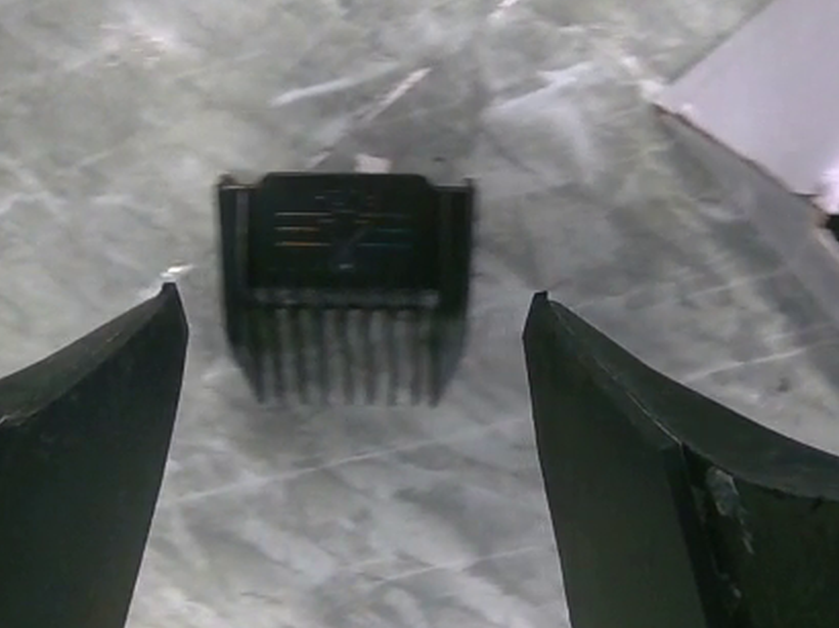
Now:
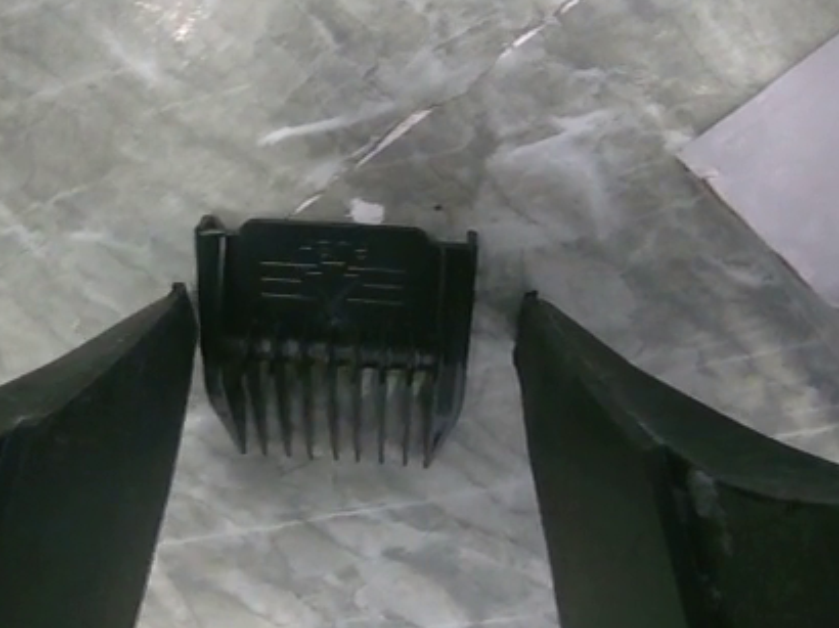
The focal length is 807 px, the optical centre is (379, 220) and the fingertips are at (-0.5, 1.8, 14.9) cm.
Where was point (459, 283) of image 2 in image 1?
[459, 227]
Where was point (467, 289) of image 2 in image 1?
[467, 234]
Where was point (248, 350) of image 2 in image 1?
[267, 299]
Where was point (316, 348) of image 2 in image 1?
[329, 295]
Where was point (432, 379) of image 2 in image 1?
[437, 322]
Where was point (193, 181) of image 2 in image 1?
[210, 142]
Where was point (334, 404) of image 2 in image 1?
[347, 349]
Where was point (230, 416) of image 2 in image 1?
[251, 365]
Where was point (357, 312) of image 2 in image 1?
[367, 257]
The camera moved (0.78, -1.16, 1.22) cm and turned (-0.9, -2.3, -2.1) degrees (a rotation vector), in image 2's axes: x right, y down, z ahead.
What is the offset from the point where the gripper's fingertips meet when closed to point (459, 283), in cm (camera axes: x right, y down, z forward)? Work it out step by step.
Match in image 1: (459, 227)
Lens distortion: small
Without the rotation = (459, 227) rotated by (0.9, 2.3, 2.1) degrees = (492, 218)
Parallax in y = 218 - 283 = -65 px
Pixels from centre = 218 - 220 = -2 px
Depth = (focal length * move down - pixels from centre * move ahead) / parallax = (807 * (-1.16) - (-2) * 1.22) / (-65) = (-936.12 - (-2.44)) / (-65) = -933.68 / (-65) = 14.4 cm
Right of the camera = (x - centre x) * depth / focal length = (459 - 379) * 14.4 / 807 = 1.4 cm
Down from the camera = (y - centre y) * depth / focal length = (283 - 220) * 14.4 / 807 = 1.1 cm
From the fingertips = (right, down, depth) - fingertips = (1.4, 1.1, 14.4) - (-0.5, 1.8, 14.9) = (1.9, -0.7, -0.5) cm
Would the fingertips close on that exact spot? yes
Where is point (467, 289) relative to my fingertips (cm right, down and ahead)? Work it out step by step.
Match in image 1: (467, 234)
Lens distortion: small
Without the rotation = (467, 234) rotated by (0.9, 2.3, 2.1) degrees = (500, 225)
Parallax in y = 225 - 289 = -64 px
Pixels from centre = 225 - 220 = 5 px
Depth = (focal length * move down - pixels from centre * move ahead) / parallax = (807 * (-1.16) - 5 * 1.22) / (-64) = (-936.12 - 6.1) / (-64) = -942.22 / (-64) = 14.7 cm
Right of the camera = (x - centre x) * depth / focal length = (467 - 379) * 14.7 / 807 = 1.6 cm
Down from the camera = (y - centre y) * depth / focal length = (289 - 220) * 14.7 / 807 = 1.3 cm
From the fingertips = (right, down, depth) - fingertips = (1.6, 1.3, 14.7) - (-0.5, 1.8, 14.9) = (2.1, -0.5, -0.2) cm
Would the fingertips close on that exact spot? maybe
